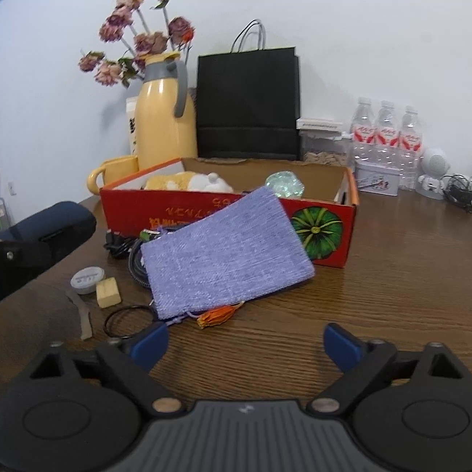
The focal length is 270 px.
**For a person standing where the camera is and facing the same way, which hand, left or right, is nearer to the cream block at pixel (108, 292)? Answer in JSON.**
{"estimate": "left"}

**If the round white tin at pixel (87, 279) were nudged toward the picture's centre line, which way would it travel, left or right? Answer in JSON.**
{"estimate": "right"}

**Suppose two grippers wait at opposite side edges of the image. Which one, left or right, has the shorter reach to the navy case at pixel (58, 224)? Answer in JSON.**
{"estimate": "left"}

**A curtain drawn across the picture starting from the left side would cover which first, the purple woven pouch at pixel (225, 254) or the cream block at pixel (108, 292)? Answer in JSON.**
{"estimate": "the cream block"}

